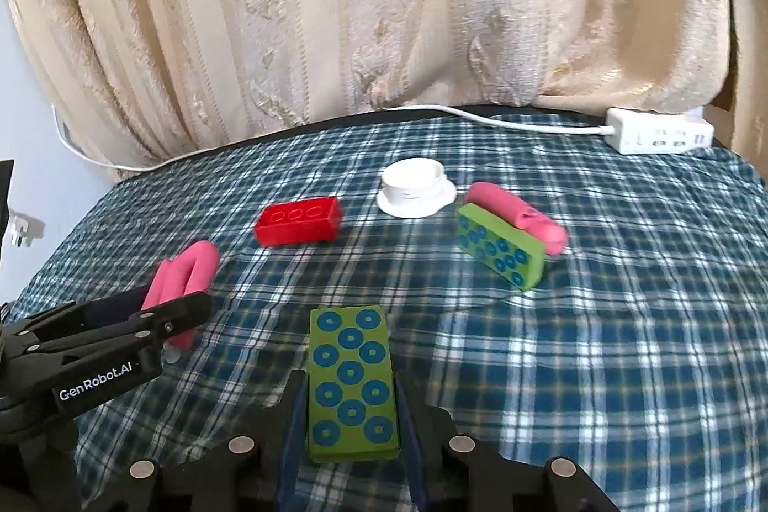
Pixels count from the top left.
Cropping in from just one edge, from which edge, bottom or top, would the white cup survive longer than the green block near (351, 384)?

bottom

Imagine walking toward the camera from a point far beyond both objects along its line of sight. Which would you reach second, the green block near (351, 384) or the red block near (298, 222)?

the green block

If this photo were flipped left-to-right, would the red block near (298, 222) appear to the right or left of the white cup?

right

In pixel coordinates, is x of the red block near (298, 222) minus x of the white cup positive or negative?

negative

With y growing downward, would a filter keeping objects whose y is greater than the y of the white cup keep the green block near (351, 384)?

yes

